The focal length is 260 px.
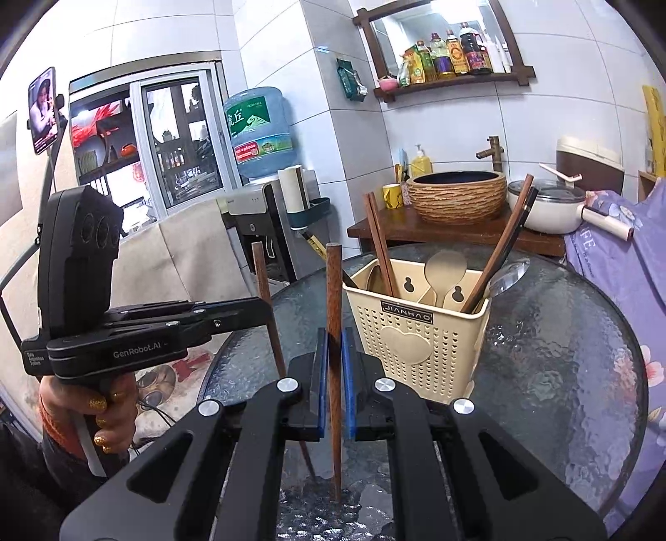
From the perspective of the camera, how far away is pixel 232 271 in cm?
119.0

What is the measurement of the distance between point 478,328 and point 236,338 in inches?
17.71

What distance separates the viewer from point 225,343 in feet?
1.560

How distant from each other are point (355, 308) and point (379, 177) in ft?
3.341

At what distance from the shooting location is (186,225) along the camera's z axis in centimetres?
98.7

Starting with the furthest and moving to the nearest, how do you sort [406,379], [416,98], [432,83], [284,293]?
[416,98] → [432,83] → [284,293] → [406,379]

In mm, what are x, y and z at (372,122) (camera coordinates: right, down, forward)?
(190, -691, 1063)

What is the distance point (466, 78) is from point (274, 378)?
1174 mm

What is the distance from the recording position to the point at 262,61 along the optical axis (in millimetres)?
917

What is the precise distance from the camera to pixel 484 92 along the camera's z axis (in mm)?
752

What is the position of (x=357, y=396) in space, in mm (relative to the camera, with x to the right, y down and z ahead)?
(8, 41, 75)

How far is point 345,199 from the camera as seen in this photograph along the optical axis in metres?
1.027

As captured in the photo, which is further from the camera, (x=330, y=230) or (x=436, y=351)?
(x=330, y=230)

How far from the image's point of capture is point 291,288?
2.093 ft

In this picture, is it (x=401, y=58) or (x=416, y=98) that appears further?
(x=416, y=98)

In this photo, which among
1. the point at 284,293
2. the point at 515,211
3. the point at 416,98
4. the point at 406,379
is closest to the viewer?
the point at 515,211

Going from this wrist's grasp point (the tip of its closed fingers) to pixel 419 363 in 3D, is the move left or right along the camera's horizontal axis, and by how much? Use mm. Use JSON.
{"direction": "right", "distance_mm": 85}

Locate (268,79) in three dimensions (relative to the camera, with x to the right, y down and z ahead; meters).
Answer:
(-0.308, -0.907, 0.953)

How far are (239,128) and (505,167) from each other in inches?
44.24

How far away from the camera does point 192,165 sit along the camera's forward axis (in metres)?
1.026

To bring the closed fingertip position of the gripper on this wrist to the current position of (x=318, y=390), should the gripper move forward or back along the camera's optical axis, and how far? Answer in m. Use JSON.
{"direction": "back", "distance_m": 0.052}

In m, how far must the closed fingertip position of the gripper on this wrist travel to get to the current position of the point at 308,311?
0.400

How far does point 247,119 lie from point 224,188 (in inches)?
15.73

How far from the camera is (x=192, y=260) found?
3.382 ft

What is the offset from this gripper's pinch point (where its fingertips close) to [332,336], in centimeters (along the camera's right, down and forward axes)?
(-0.1, -0.4, -0.9)

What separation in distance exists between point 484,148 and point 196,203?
1.312 m

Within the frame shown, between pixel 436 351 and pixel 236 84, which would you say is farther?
pixel 236 84
